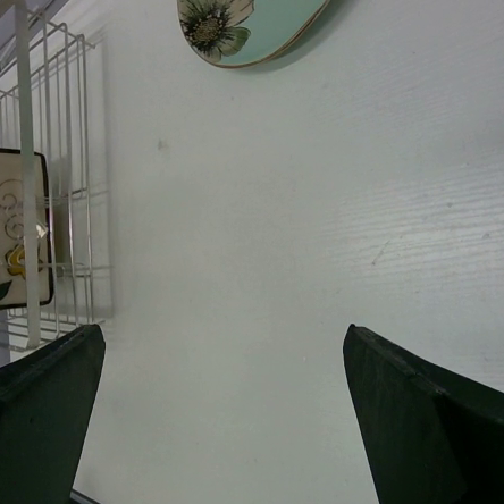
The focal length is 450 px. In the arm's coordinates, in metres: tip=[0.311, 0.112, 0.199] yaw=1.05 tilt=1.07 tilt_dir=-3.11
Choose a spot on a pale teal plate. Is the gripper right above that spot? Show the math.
Pale teal plate: at (231, 33)
Going straight down, the gripper lands at: (434, 297)
Error right in the image ~ -0.167 m
Error up in the image ~ 0.226 m
Image right, in the arm's axes = (cos(yaw), sin(yaw)) = (cos(1.05), sin(1.05)) = (0.498, 0.867)
Image up, in the arm's axes = (-sin(yaw), cos(yaw)) = (-0.867, 0.498)
Move = error right * image right + error up * image up = -0.167 * (0.498, 0.867) + 0.226 * (-0.867, 0.498) = (-0.279, -0.032) m
New position = tip + move = (0.311, 0.112) + (-0.279, -0.032) = (0.032, 0.080) m
Distance to move = sqrt((-0.279)**2 + (-0.032)**2) = 0.281 m
Lined up (within 0.02 m)? 0.281 >= 0.02, so no
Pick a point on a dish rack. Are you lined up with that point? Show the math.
Dish rack: at (26, 97)
Going straight down, the gripper lands at: (434, 297)
Error right in the image ~ -0.381 m
Error up in the image ~ 0.204 m
Image right, in the arm's axes = (cos(yaw), sin(yaw)) = (cos(1.05), sin(1.05)) = (0.498, 0.867)
Image up, in the arm's axes = (-sin(yaw), cos(yaw)) = (-0.867, 0.498)
Move = error right * image right + error up * image up = -0.381 * (0.498, 0.867) + 0.204 * (-0.867, 0.498) = (-0.367, -0.229) m
New position = tip + move = (0.311, 0.112) + (-0.367, -0.229) = (-0.056, -0.117) m
Distance to move = sqrt((-0.367)**2 + (-0.229)**2) = 0.433 m
Lined up (within 0.02 m)? 0.433 >= 0.02, so no
